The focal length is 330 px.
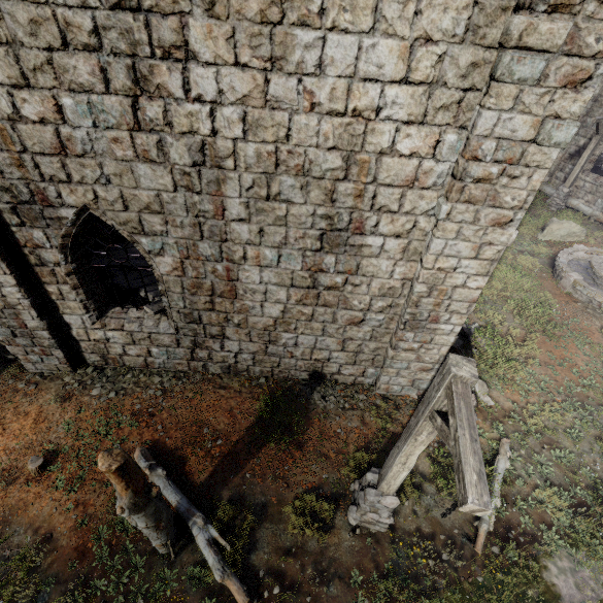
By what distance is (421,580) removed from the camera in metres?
6.02

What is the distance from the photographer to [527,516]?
6.79 metres

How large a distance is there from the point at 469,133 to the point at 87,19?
533 cm

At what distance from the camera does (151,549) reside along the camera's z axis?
622cm

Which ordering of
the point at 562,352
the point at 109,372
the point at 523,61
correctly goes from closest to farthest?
the point at 523,61 → the point at 109,372 → the point at 562,352

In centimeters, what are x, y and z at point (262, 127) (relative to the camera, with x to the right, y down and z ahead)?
(-59, -264, 497)

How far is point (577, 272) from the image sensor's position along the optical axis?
12.8 m

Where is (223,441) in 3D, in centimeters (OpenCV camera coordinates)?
(-183, 328, 776)

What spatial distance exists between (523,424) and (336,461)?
15.8ft

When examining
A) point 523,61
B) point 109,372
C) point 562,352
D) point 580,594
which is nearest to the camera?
point 523,61

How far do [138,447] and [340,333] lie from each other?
5.16 m

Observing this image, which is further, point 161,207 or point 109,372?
point 109,372

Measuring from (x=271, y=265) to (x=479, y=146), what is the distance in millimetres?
4019

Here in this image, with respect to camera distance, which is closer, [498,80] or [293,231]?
[498,80]

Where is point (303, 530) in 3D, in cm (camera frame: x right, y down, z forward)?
(4, 450, 653)

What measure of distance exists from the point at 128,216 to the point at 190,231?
44.9 inches

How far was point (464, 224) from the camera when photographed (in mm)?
5503

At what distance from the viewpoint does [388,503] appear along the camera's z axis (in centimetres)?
586

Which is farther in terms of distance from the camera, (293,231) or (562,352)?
(562,352)

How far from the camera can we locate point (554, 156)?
4724 millimetres

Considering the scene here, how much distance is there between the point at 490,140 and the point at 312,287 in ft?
12.8

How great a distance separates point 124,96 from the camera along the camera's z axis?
4793mm

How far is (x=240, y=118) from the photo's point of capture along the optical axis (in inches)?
193
